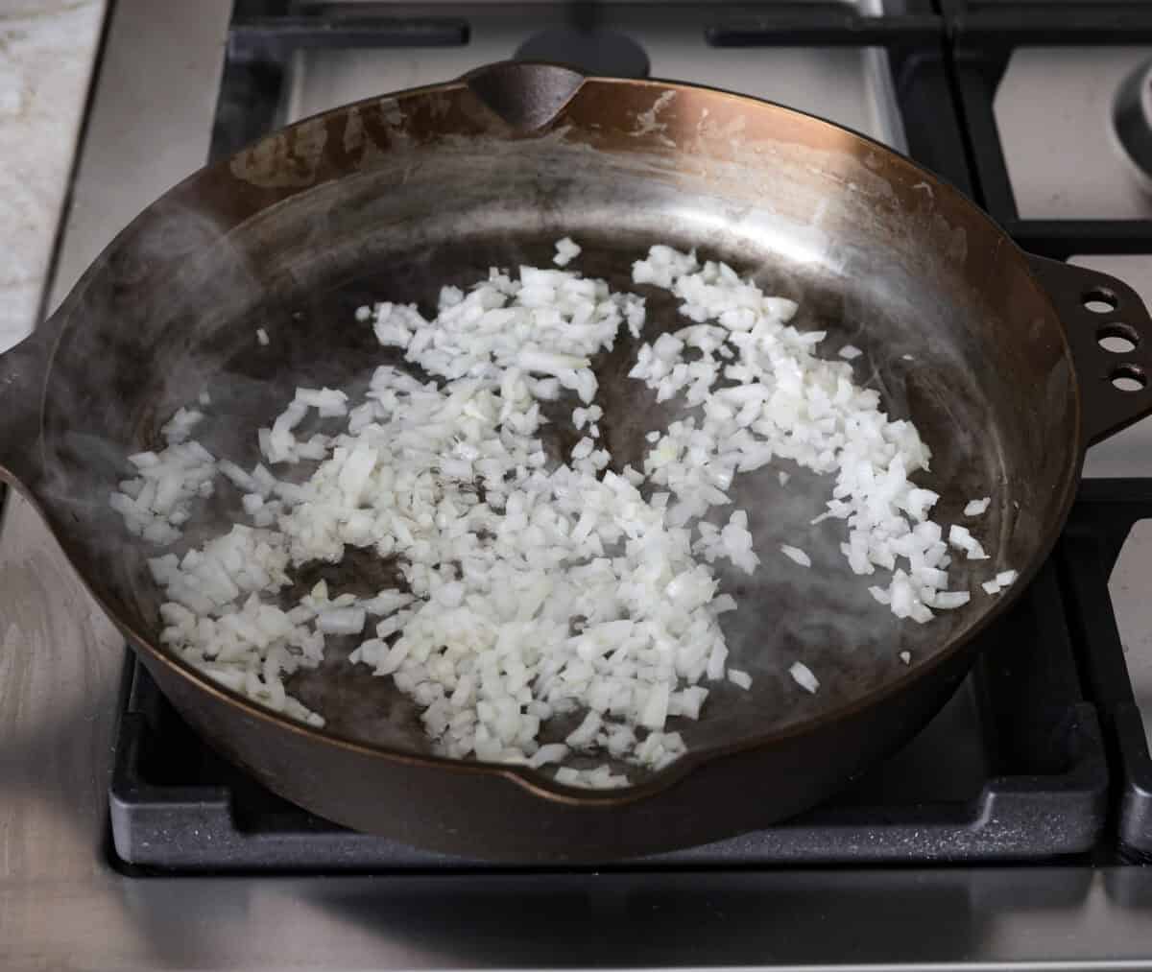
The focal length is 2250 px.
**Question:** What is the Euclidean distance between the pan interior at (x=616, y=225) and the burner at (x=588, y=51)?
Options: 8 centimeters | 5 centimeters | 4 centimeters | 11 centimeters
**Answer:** 8 centimeters

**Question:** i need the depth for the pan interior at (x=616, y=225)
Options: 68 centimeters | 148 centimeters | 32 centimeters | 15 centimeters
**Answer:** 68 centimeters

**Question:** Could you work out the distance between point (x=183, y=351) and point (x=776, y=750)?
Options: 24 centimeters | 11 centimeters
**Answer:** 24 centimeters

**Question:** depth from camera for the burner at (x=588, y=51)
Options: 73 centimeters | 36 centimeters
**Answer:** 73 centimeters

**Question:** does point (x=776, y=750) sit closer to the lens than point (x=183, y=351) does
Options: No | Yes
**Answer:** Yes

